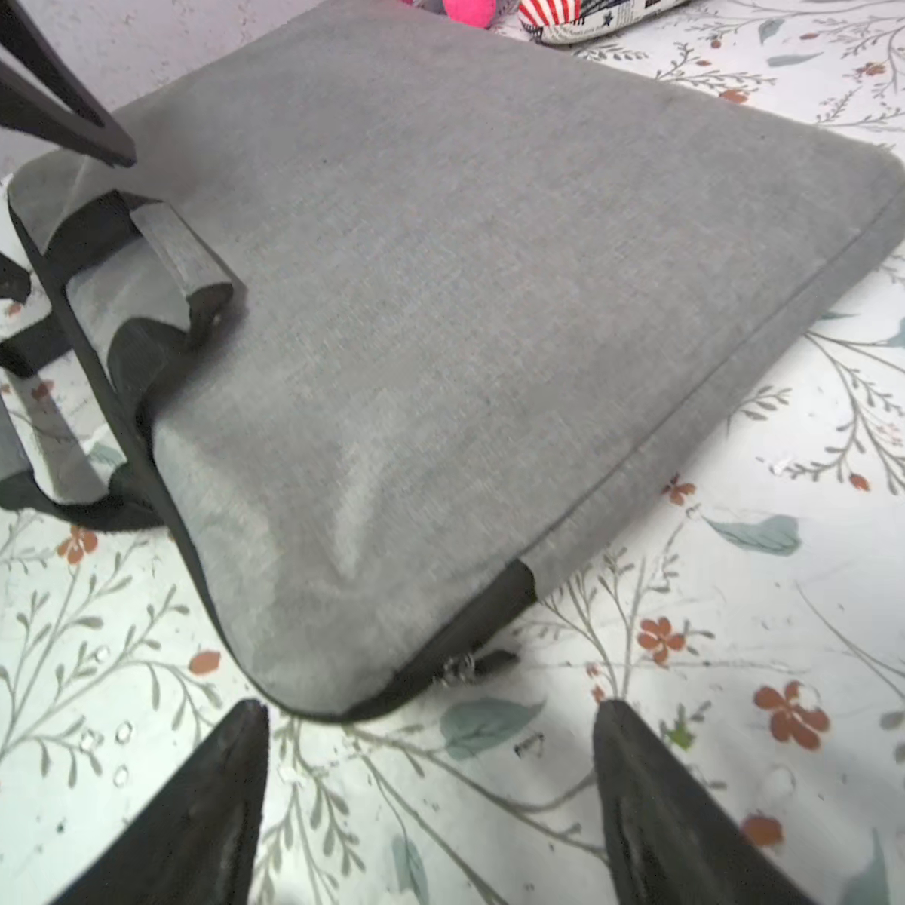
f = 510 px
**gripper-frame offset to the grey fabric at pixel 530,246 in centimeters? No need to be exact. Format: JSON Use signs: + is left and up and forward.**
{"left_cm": -4, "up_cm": 6, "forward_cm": 15}

